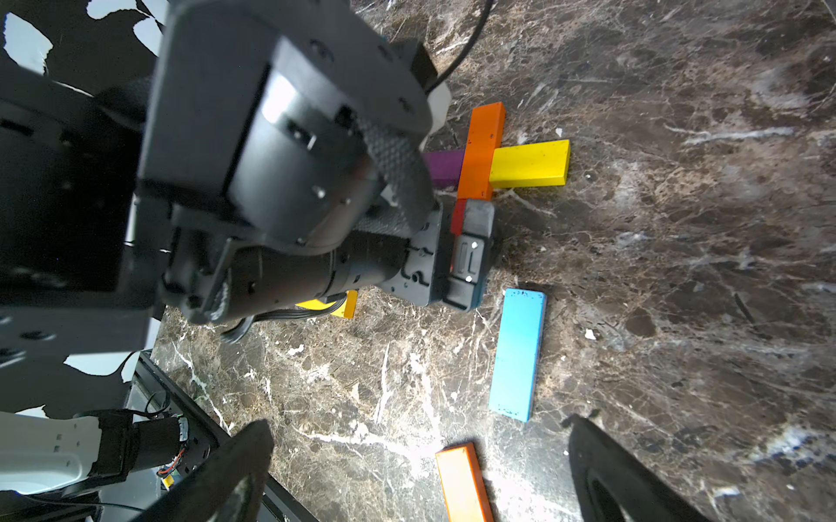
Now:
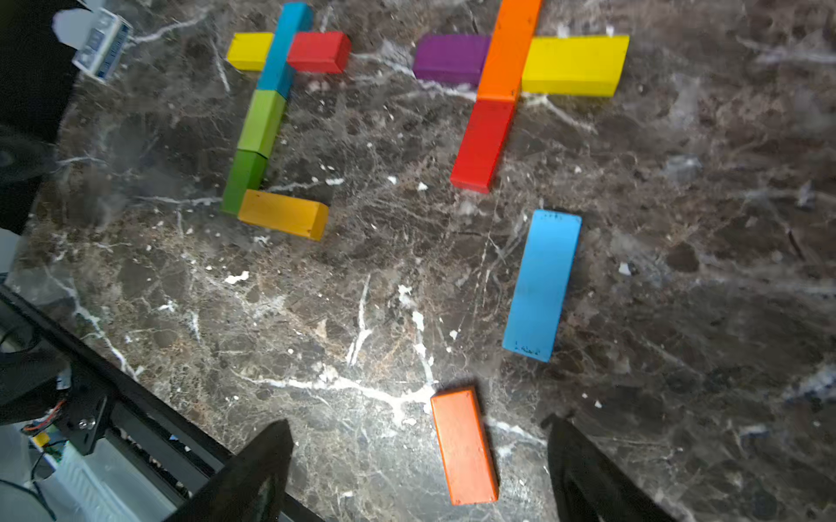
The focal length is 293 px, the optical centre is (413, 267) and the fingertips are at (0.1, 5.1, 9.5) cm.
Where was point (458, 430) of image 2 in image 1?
[459, 483]
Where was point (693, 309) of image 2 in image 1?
[655, 371]
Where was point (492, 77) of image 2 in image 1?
[467, 181]
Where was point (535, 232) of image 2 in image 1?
[507, 306]
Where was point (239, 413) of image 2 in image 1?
[298, 463]
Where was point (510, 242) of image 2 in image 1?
[494, 313]
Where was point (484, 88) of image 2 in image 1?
[462, 189]
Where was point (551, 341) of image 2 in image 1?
[528, 403]
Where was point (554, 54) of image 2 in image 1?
[511, 158]
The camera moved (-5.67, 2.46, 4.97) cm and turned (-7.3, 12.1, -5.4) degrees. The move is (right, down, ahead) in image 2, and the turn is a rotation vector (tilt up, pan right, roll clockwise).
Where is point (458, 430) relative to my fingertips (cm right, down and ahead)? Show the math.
Same point in image 1: (459, 483)
Lens distortion: small
With the camera's turn undone = (459, 483) rotated by (7.3, -12.1, 5.4) degrees = (378, 430)
Disparity in x = 378 − 458 = -80 px
Pixels from centre = 378 − 413 = -35 px
Depth = (focal length × move right − pixels from centre × move ahead) ÷ disparity = (293 × (-5.67) − (-35) × 4.97) ÷ (-80) = (-1661.31 − (-173.95)) ÷ (-80) = -1487.36 ÷ (-80) = 18.6 cm
Right of the camera ≈ 2.8 cm
Down from the camera ≈ 9.6 cm
Offset = (right, down, depth) − fingertips = (2.8, 9.6, 18.6) − (0.1, 5.1, 9.5) = (2.7, 4.5, 9.1) cm
Is that point where the fingertips would close? no
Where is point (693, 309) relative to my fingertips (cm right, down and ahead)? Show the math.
Same point in image 1: (655, 371)
Lens distortion: small
With the camera's turn undone = (655, 371) rotated by (7.3, -12.1, 5.4) degrees = (552, 336)
Disparity in x = 552 − 693 = -141 px
Pixels from centre = 552 − 413 = 139 px
Depth = (focal length × move right − pixels from centre × move ahead) ÷ disparity = (293 × (-5.67) − 139 × 4.97) ÷ (-141) = (-1661.31 − 690.83) ÷ (-141) = -2352.14 ÷ (-141) = 16.7 cm
Right of the camera ≈ 16.0 cm
Down from the camera ≈ 2.2 cm
Offset = (right, down, depth) − fingertips = (16.0, 2.2, 16.7) − (0.1, 5.1, 9.5) = (15.9, -2.9, 7.2) cm
Is that point where the fingertips would close? no
